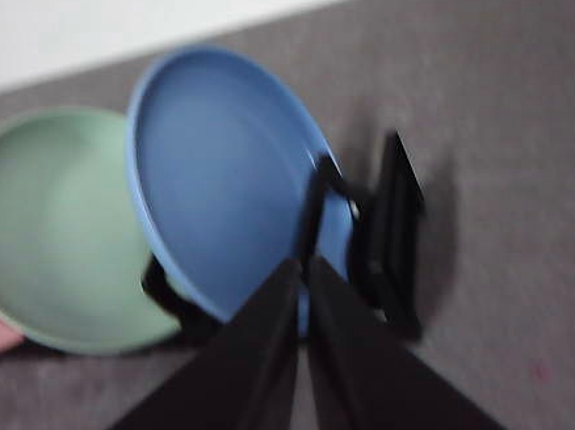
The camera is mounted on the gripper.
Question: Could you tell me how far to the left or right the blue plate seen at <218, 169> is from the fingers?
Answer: left by 2.2 in

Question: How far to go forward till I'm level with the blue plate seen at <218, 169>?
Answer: roughly 10.0 in

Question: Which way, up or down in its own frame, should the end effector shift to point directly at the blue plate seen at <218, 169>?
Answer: down

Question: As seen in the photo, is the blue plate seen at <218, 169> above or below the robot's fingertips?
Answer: above

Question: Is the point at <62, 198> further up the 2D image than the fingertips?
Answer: yes

